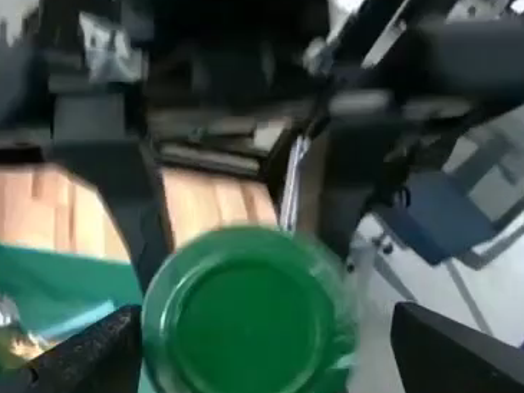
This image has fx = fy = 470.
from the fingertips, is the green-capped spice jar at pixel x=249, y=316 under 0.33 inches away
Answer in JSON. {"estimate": false}
